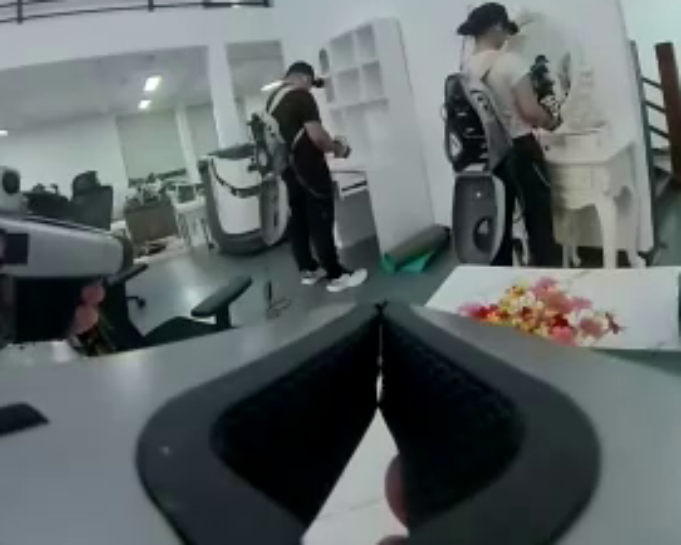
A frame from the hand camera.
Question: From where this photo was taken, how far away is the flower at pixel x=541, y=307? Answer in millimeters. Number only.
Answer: 435

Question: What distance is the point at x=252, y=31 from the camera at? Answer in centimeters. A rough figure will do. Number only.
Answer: 396

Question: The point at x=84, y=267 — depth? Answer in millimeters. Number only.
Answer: 219

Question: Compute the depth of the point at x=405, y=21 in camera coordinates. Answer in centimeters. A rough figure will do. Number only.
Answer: 245

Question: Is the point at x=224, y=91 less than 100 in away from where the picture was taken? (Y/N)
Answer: N

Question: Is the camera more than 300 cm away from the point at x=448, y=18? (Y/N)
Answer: N

